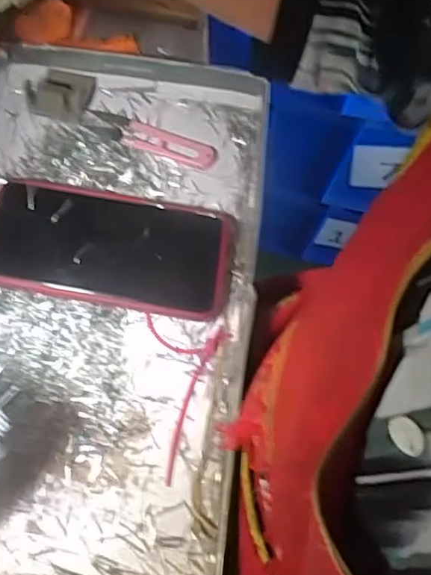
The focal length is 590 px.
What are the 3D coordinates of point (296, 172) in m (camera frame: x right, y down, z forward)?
(0.119, -0.170, 0.876)

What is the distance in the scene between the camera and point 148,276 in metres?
0.383

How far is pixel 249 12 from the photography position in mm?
321

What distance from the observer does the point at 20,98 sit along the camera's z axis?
43.8cm

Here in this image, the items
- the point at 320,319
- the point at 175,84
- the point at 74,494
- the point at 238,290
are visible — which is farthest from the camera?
the point at 175,84

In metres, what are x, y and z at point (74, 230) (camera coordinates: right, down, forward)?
(-0.094, -0.038, 0.384)

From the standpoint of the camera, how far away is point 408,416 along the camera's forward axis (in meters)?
0.211

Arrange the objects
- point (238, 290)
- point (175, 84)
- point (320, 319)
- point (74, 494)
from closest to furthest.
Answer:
1. point (320, 319)
2. point (74, 494)
3. point (238, 290)
4. point (175, 84)

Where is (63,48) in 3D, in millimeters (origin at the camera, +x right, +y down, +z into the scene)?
(-116, -182, 427)

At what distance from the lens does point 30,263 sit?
14.68 inches

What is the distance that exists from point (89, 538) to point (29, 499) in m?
0.040

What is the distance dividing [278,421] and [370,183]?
63.2 cm

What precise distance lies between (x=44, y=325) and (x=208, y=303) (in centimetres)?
10.6

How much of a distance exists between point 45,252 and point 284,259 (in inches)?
33.14

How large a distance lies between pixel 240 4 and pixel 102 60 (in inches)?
6.18

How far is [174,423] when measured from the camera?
0.368m

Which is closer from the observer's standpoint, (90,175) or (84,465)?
(84,465)

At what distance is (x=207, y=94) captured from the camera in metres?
0.452

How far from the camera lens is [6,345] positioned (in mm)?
365

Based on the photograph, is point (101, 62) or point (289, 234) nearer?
point (101, 62)

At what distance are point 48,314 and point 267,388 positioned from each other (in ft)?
0.481

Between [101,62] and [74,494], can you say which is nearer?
[74,494]

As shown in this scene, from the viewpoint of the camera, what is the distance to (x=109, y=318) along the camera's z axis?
1.265 feet
